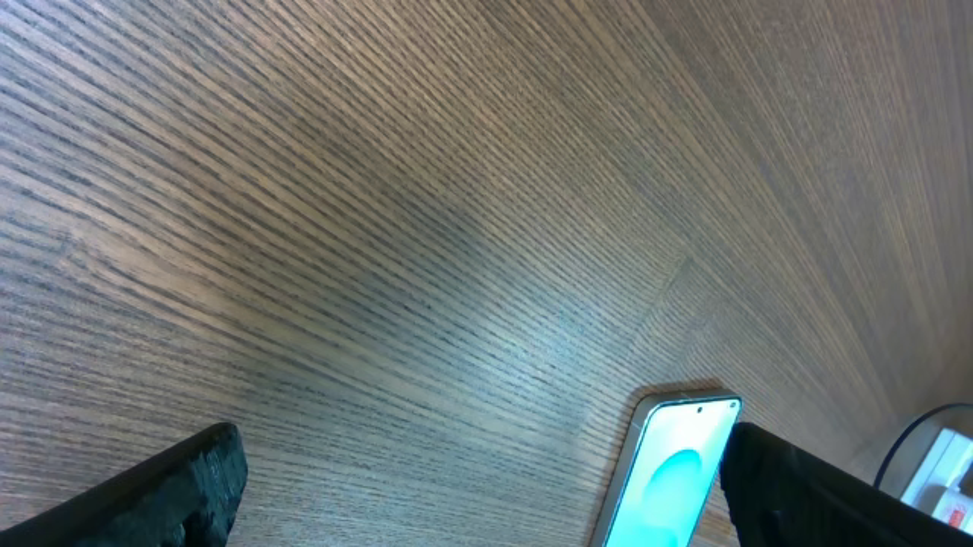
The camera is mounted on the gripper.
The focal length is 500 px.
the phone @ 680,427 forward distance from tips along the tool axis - 9.4 centimeters
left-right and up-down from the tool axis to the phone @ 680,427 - right: 8.6 centimeters and down: 8.4 centimeters
